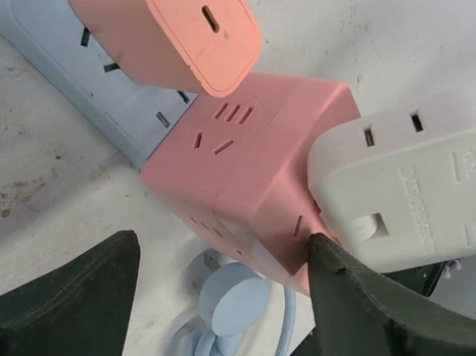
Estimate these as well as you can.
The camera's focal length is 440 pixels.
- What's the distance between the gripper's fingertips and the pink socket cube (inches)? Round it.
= 1
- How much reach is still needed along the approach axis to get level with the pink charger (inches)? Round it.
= 1
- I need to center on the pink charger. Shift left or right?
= left
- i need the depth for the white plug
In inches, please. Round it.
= 5
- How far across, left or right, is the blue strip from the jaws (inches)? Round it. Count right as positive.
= -2
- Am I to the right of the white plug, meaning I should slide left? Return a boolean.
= false
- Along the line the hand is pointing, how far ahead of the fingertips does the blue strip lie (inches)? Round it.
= 2
